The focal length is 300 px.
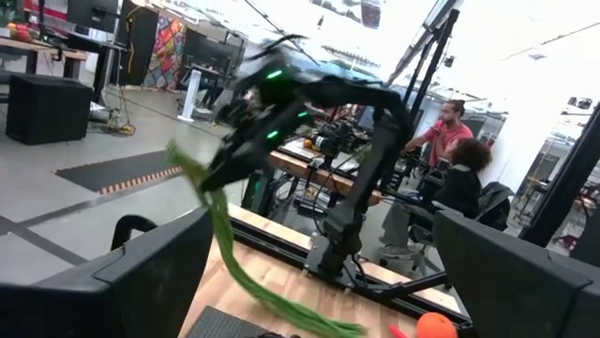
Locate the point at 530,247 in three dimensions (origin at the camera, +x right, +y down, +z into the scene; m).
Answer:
(0.057, 0.019, 0.075)

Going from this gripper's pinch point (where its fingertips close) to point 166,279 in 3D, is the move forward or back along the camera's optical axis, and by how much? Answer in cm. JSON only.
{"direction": "back", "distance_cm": 3.4}

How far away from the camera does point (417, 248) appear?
2.641m

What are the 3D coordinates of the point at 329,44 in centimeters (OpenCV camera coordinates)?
(46.3, -212.8, 508.7)

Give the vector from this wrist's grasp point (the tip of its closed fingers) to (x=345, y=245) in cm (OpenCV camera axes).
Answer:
(9.0, 15.1, 58.7)

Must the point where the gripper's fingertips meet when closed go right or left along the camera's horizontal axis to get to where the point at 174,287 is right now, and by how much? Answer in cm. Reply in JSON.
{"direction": "left", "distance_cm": 4.4}

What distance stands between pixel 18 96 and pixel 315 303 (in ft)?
10.633

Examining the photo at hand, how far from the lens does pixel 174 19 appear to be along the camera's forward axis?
5.149 m

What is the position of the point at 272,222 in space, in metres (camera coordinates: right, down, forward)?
(-0.088, 0.153, 0.905)

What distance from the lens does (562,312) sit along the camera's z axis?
0.061 m

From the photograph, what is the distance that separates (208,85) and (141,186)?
10.681 feet

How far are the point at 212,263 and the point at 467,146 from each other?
86.84 inches

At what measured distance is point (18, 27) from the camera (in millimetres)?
2629

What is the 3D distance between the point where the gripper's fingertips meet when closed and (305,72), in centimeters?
38.0

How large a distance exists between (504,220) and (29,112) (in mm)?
4108

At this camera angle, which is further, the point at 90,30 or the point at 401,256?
the point at 90,30

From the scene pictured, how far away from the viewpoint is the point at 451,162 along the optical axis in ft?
7.616

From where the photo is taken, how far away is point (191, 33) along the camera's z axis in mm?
5240

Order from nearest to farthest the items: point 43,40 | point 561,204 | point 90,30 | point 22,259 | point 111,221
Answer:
point 561,204, point 22,259, point 111,221, point 43,40, point 90,30

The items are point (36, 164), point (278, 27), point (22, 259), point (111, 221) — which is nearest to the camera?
point (22, 259)

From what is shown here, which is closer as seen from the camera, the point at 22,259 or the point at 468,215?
the point at 22,259

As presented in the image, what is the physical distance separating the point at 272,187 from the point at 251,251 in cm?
149.0

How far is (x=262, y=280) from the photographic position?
0.646 meters

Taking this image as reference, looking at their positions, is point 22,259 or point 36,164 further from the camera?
point 36,164

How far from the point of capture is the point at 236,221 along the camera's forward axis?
813 mm

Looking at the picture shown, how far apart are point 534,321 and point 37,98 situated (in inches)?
136.19

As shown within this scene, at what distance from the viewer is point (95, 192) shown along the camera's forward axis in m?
2.315
